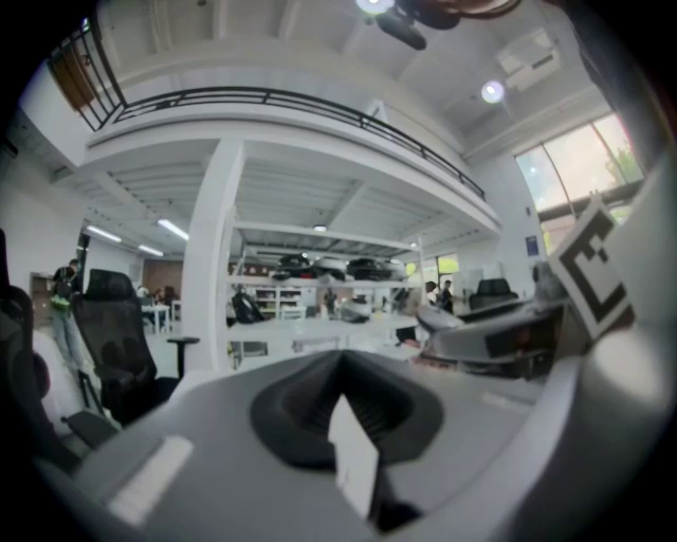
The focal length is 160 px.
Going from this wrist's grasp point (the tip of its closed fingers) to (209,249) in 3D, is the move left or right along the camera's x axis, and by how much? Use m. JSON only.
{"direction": "left", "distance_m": 0.876}

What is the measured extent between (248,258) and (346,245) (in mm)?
4938

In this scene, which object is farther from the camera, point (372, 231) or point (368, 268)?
point (372, 231)

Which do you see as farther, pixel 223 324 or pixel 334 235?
pixel 334 235

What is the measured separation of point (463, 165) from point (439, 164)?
75.41 inches

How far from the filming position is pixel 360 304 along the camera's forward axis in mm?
1577

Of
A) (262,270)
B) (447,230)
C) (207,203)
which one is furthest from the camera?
(262,270)

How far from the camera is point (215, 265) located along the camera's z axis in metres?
0.941

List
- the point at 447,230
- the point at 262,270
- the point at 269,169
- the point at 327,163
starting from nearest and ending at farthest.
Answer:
the point at 327,163 → the point at 269,169 → the point at 447,230 → the point at 262,270

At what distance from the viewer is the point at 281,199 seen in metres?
2.408

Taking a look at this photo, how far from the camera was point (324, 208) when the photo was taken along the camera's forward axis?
2.723 m

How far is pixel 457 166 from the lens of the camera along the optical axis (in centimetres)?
307.1

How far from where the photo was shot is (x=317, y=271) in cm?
140.5

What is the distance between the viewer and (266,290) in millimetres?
5229

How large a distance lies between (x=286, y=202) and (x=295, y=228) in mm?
1618

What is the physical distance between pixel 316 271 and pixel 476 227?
3.322m

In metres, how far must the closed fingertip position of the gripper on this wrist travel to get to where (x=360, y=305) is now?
1.491

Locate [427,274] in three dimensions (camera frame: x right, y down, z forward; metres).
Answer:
(3.190, 0.124, 5.333)

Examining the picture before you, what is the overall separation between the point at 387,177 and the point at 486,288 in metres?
1.557

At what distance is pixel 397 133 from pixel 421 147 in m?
0.549

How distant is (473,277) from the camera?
11.003 ft

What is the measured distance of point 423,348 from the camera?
1534 mm

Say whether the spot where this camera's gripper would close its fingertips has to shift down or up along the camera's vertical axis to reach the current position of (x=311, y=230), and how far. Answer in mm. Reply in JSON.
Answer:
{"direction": "up", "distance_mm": 388}

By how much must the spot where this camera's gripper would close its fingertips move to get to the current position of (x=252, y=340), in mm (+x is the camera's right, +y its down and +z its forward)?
(-642, 450, 917)

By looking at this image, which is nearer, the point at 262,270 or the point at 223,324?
the point at 223,324

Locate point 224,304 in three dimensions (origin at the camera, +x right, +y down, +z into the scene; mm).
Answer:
(-810, 234, 977)

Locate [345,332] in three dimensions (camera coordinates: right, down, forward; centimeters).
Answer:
(5.1, 52.6, 130.9)
